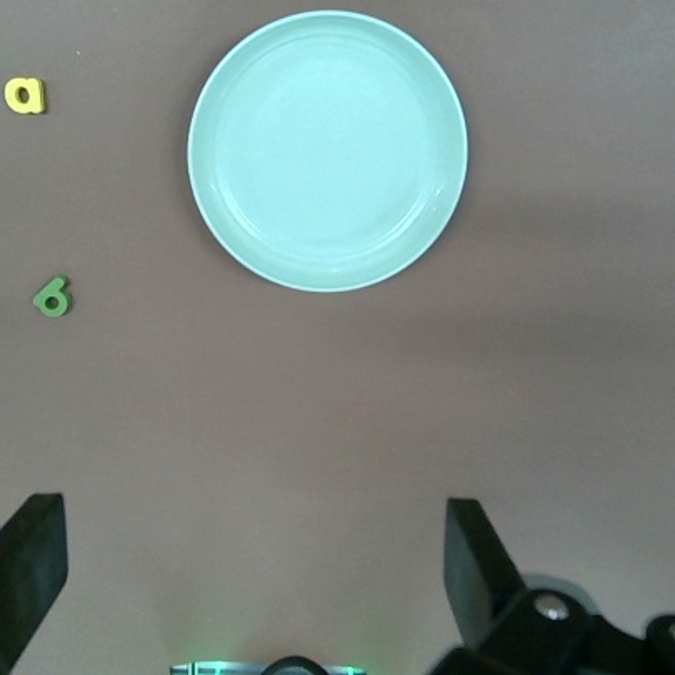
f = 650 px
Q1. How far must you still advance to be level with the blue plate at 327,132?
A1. about 32.4 cm

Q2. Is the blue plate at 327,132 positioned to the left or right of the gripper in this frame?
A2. right

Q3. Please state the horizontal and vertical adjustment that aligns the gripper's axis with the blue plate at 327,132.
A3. right by 3.1 cm and up by 12.9 cm

